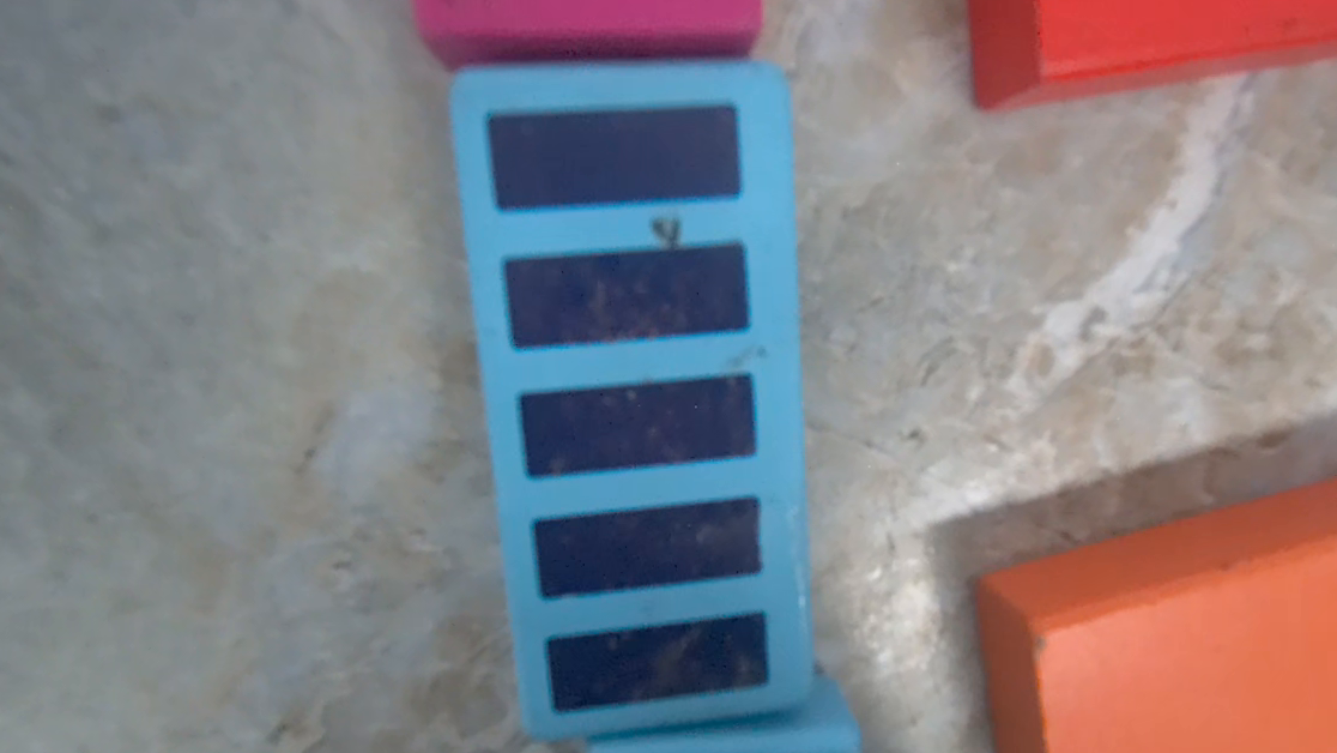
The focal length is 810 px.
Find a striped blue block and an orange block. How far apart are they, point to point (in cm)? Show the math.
Striped blue block: pixel (623, 168), depth ≈ 6.9 cm
Orange block: pixel (1230, 662), depth ≈ 8.8 cm
Offset across the image ≈ 7.7 cm
Depth offset = 8.8 - 6.9 = 1.9 cm
Distance = √(offset across the image² + depth offset²) = √(7.7² + 1.9²) = 7.9 cm
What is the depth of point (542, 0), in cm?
6.6
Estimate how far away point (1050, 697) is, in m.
0.085
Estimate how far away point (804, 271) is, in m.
0.088
